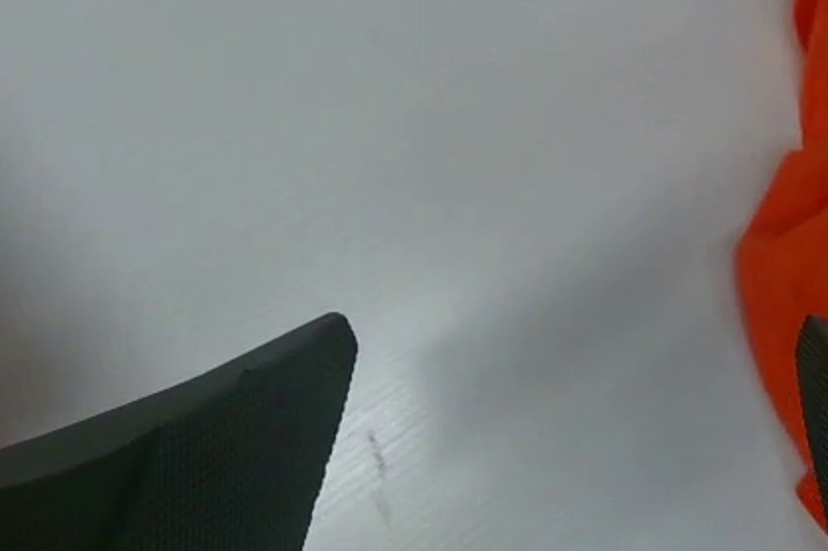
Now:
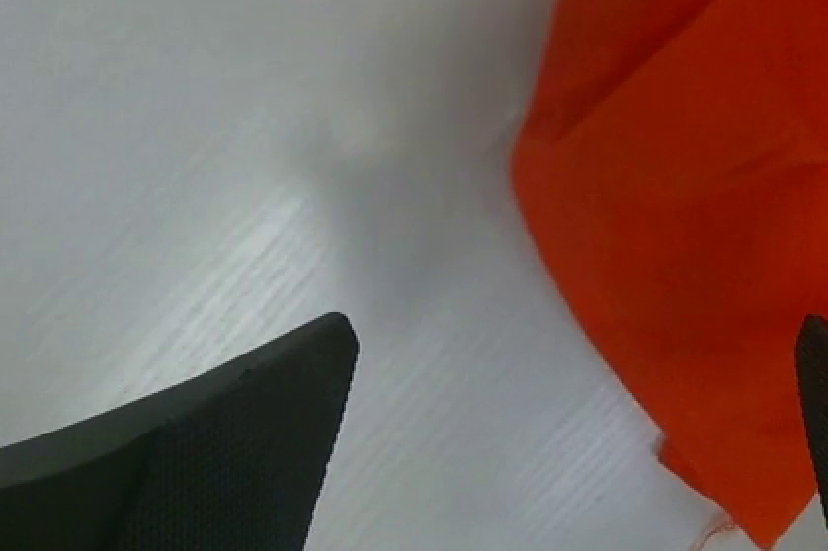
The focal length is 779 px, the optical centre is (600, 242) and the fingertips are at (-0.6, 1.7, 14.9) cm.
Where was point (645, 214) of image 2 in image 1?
[816, 306]
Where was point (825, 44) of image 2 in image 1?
out of view
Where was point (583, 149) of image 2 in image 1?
[784, 251]
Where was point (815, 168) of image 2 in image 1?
out of view
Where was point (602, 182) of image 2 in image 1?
[792, 277]
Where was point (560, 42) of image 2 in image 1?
[778, 185]
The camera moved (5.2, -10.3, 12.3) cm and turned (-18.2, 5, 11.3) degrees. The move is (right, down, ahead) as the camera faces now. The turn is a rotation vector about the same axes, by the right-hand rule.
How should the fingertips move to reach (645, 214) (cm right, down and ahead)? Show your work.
In image 1: (816, 306)
Lens distortion: small
With the camera's turn undone = (816, 306) rotated by (18.2, -5, -11.3) degrees = (734, 20)
Shift in y = 20 − 214 = -194 px
Pixels from centre = 20 − 242 = -222 px
Depth = (focal length × move down − pixels from centre × move ahead) / shift = (779 × (-10.3) − (-222) × 12.3) / (-194) = (-8023.7 − (-2730.6)) / (-194) = -5293.1 / (-194) = 27.3 cm
Right of the camera = (x − centre x) × depth / focal length = (645 − 600) × 27.3 / 779 = 1.6 cm
Down from the camera = (y − centre y) × depth / focal length = (214 − 242) × 27.3 / 779 = -1.0 cm
From the fingertips = (right, down, depth) − fingertips = (1.6, -1.0, 27.3) − (-0.6, 1.7, 14.9) = (2.2, -2.7, 12.4) cm
If I closed now, would that point be between the fingertips? no
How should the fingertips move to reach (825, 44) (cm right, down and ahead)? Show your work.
In image 1: out of view, so can't triangulate
Estimated depth ≈ 26.6 cm
Right of the camera = (x − centre x) × depth / focal length = (825 − 600) × 26.6 / 779 = 7.7 cm
Down from the camera = (y − centre y) × depth / focal length = (44 − 242) × 26.6 / 779 = -6.8 cm
From the fingertips = (right, down, depth) − fingertips = (7.7, -6.8, 26.6) − (-0.6, 1.7, 14.9) = (8.3, -8.5, 11.7) cm
If I closed now, would that point be between the fingertips? no
